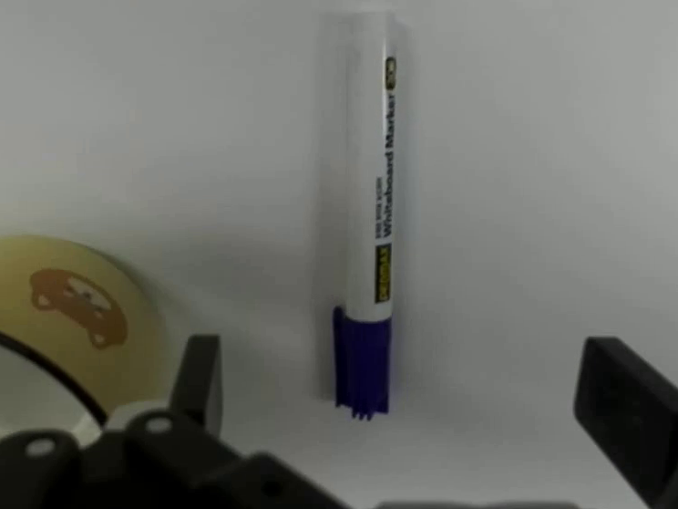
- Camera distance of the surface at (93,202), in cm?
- 21.3 centimetres.
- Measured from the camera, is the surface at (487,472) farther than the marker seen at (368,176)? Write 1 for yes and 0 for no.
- 1
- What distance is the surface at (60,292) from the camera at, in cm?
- 17.4 centimetres.
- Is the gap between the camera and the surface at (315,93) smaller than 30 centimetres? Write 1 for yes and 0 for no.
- 1
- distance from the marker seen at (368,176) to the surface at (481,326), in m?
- 0.071 metres.
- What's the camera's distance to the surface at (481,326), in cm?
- 24.1 centimetres.
